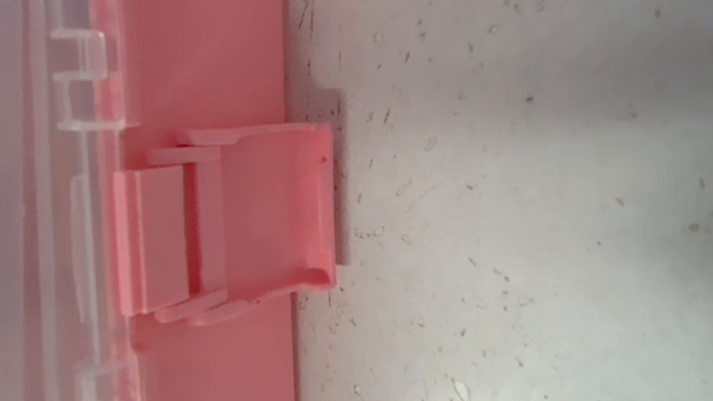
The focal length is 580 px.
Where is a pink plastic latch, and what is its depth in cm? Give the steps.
Location: (226, 206)
Opposite edges: (219, 129), (231, 317)
Span in pixels = √((231 − 219)² + (317 − 129)²) = 188 px
Real span ≈ 4.8 cm
Distance = focal length × real span / span in pixels = 580 × 4.8 / 188 = 14.8 cm
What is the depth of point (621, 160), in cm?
13.5
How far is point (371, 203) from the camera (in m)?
0.178
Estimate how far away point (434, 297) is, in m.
0.168
